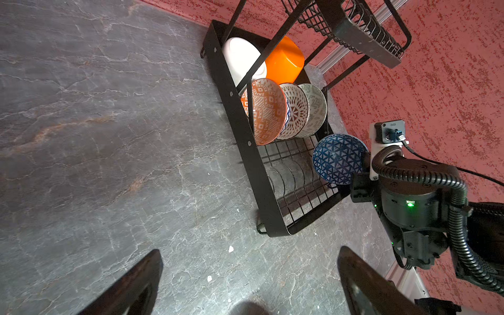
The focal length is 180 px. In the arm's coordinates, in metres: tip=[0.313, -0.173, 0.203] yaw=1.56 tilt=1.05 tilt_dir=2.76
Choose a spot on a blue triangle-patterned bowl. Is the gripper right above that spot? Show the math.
Blue triangle-patterned bowl: at (338, 158)
Where the gripper would land: (170, 257)
Gap right in the picture ~ 0.318 m
Gap up in the picture ~ 0.187 m
Picture right, in the arm's axes = (cos(yaw), sin(yaw)) = (cos(1.56), sin(1.56)) = (0.011, 1.000)
Picture up, in the arm's axes = (-sin(yaw), cos(yaw)) = (-1.000, 0.011)
Move = gap right * picture right + gap up * picture up = 0.318 * (0.011, 1.000) + 0.187 * (-1.000, 0.011) = (-0.184, 0.320) m
Goal = tip + move = (0.313, -0.173) + (-0.184, 0.320) = (0.129, 0.147) m
Length of the move = sqrt((-0.184)**2 + 0.320**2) = 0.369 m
Lined up (within 0.02 m)? 0.369 >= 0.02, so no
